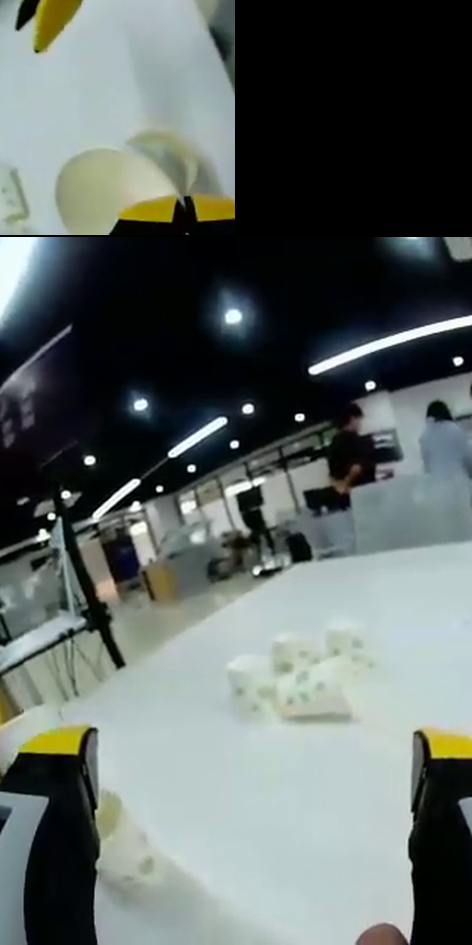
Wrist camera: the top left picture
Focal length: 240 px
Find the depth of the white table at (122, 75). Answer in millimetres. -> ~355mm
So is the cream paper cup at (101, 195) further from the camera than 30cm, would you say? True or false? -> false
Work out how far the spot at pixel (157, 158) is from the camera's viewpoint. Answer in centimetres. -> ~12.0cm
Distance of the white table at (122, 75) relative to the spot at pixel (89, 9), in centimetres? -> ~17.8cm
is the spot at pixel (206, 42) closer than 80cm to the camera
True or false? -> true
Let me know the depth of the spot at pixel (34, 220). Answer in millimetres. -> ~351mm
